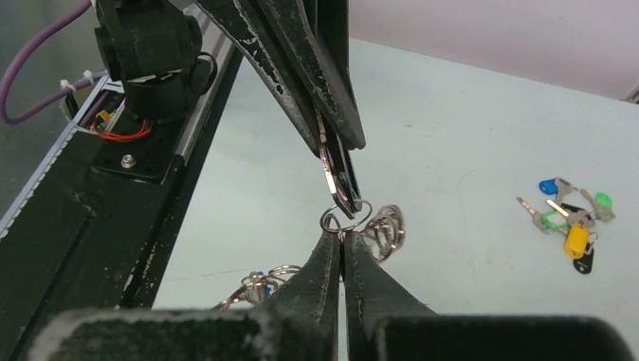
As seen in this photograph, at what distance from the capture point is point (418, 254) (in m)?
0.434

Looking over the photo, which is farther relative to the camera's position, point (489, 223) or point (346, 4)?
point (489, 223)

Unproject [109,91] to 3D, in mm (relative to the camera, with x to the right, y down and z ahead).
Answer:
(-251, -106, 506)

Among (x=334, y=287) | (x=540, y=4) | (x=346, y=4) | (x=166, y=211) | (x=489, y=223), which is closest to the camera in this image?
(x=334, y=287)

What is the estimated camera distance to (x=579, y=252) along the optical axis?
458 mm

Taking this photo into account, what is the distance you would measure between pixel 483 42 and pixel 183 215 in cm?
57.5

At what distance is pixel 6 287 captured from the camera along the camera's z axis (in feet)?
1.151

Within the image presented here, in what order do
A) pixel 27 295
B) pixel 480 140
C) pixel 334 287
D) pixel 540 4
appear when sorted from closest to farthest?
pixel 334 287
pixel 27 295
pixel 480 140
pixel 540 4

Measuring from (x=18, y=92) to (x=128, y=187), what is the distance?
0.626ft

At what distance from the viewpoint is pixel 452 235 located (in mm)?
456

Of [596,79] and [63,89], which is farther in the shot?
[596,79]

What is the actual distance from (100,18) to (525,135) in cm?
54.2

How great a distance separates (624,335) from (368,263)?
463 mm

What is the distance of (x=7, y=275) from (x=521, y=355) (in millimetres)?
435

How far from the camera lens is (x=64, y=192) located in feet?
1.344

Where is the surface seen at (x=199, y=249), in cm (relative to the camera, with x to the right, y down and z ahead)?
(-11.6, 6.8, 40.3)

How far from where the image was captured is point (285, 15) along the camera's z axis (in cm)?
11.3

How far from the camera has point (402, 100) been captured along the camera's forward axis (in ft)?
1.908

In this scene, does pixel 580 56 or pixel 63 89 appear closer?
pixel 63 89

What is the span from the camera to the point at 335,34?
148 millimetres

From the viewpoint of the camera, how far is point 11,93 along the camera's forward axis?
481 mm

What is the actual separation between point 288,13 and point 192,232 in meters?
0.337

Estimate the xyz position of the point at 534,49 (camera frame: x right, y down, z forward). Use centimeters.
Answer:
(37.6, -22.9, 69.4)
